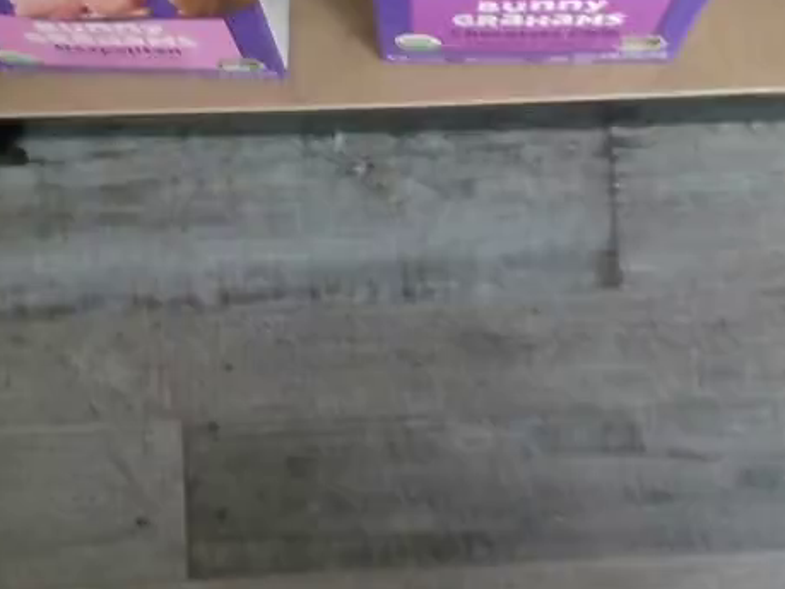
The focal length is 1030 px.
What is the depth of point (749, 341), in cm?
55.3
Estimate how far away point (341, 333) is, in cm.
55.8
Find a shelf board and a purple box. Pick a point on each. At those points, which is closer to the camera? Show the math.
Shelf board: pixel (773, 33), depth ≈ 49.6 cm
Purple box: pixel (452, 4), depth ≈ 42.5 cm
Compare the depths: 42.5 < 49.6
Closer: purple box
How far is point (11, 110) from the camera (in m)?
0.497
